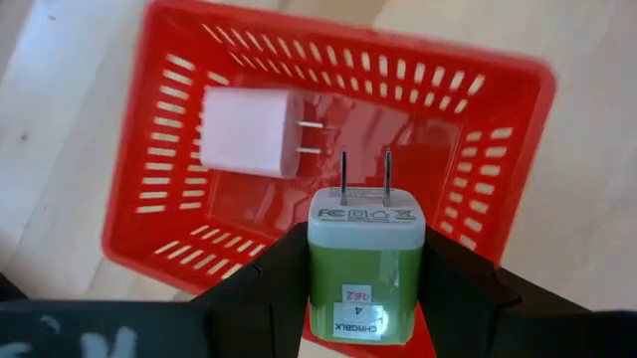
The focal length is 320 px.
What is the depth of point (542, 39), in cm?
15.0
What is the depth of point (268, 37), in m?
0.125
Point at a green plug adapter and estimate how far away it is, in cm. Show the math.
Pixel: (365, 229)
Edge pixels: (310, 248), (421, 248)
Size in the image = 421 − 310 = 111 px
True size ≈ 2.9 cm
Distance = focal length × true size ÷ size in the image = 320 × 2.9 ÷ 111 = 8.4 cm
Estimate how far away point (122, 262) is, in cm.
12.7
